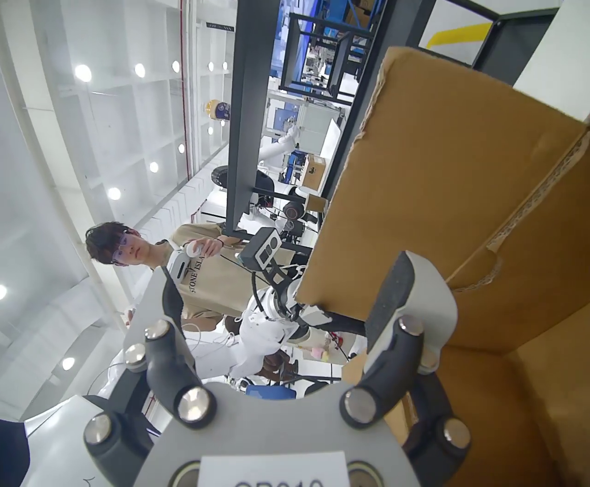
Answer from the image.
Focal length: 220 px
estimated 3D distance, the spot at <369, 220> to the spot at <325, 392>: 14.0 cm
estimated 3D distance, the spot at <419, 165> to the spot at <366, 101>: 59.2 cm
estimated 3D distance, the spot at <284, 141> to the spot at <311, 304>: 132.2 cm
